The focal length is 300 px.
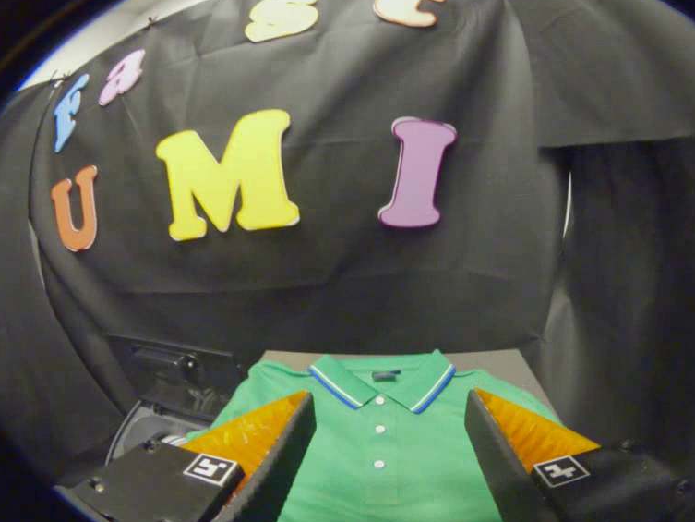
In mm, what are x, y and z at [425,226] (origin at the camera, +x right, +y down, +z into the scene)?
(173, -90, 656)

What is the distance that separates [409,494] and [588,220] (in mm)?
645

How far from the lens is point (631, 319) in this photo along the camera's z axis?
347 millimetres

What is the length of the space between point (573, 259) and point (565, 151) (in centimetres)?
29.5

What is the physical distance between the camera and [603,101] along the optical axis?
0.946 ft

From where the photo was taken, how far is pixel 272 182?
2.091 ft

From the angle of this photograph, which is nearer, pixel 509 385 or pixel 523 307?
pixel 509 385

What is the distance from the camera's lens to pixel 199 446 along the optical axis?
80mm

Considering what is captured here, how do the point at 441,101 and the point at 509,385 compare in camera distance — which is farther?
the point at 441,101

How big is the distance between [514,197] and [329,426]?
2.027 ft

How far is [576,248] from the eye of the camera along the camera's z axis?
1.721ft

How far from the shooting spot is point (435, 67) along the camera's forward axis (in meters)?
0.516

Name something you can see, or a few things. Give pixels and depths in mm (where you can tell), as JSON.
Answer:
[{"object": "folded green polo shirt", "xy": [389, 488], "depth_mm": 163}, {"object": "washing machine", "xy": [154, 405]}]

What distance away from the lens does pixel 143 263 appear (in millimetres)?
733

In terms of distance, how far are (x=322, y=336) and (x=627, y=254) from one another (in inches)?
29.65

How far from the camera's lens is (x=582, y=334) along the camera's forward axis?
50.0cm

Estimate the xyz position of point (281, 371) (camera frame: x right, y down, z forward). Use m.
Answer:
(-0.081, 0.144, 0.318)

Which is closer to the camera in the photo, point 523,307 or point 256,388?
point 256,388
